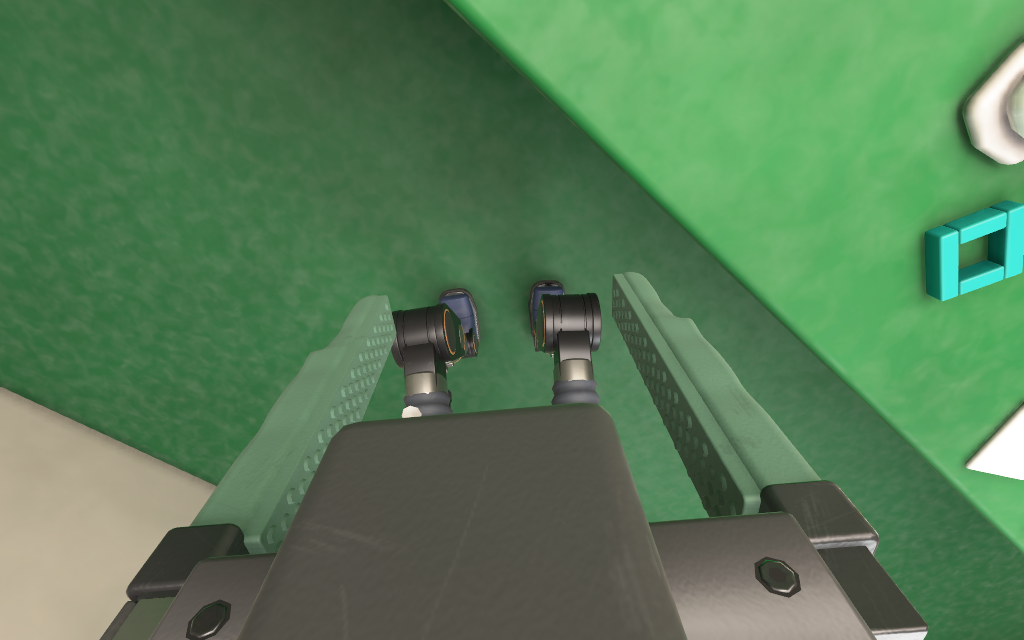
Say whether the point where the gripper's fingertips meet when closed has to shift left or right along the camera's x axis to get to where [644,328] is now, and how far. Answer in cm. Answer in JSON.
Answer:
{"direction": "right", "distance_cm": 4.1}

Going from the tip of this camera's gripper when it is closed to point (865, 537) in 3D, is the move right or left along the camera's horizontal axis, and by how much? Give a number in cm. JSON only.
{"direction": "right", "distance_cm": 5.5}

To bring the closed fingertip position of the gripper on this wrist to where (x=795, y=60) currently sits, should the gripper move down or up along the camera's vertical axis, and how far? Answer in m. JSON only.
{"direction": "up", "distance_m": 0.222}

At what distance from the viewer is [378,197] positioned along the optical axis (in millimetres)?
1155

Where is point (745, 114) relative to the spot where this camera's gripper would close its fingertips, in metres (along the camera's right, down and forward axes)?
(0.219, -0.183, 0.251)

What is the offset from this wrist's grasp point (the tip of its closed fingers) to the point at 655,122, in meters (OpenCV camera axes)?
(0.136, -0.177, 0.253)

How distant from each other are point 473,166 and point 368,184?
26.7 centimetres

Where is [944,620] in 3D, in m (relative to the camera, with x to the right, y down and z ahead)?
(1.984, 1.379, 2.094)

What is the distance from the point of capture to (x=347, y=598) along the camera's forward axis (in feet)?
0.108

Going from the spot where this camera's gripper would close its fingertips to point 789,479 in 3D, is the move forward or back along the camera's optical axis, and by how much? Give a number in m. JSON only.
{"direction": "back", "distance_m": 0.092}

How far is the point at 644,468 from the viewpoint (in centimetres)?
160.9

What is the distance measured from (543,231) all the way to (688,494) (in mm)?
1142

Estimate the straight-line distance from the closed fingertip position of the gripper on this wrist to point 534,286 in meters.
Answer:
1.096

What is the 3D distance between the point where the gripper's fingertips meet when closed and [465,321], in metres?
1.080

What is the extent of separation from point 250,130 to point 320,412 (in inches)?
48.00

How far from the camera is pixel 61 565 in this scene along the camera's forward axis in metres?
1.199

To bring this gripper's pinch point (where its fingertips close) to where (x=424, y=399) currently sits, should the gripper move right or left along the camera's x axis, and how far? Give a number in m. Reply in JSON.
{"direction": "left", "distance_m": 0.147}

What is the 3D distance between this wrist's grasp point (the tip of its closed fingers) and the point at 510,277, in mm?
1100

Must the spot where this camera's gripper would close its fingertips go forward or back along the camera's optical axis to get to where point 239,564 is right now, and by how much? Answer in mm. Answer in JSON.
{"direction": "back", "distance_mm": 108}

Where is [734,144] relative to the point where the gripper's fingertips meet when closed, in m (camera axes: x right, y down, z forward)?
(0.214, -0.160, 0.263)
